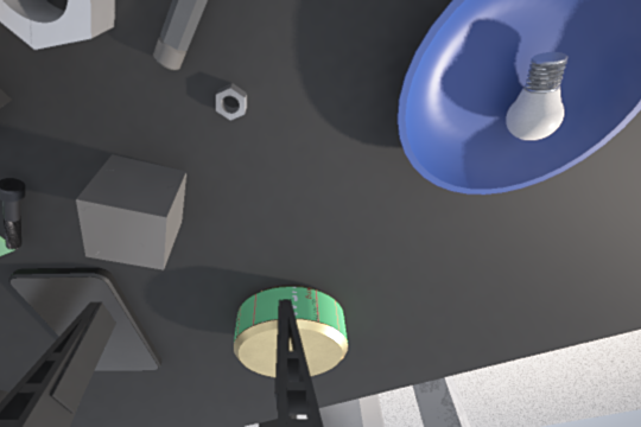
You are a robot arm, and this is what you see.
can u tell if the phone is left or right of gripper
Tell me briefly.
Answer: Left, as far as I can tell.
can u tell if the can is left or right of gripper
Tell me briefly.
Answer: Right, as far as I can tell.
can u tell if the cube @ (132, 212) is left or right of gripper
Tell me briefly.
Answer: Left, as far as I can tell.
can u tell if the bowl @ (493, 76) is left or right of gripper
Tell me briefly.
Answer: Right, as far as I can tell.
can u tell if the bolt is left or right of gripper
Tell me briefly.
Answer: Left, as far as I can tell.
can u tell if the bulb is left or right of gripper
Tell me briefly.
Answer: Right, as far as I can tell.
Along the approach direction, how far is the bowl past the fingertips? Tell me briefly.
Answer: Looks like 7.8 cm.
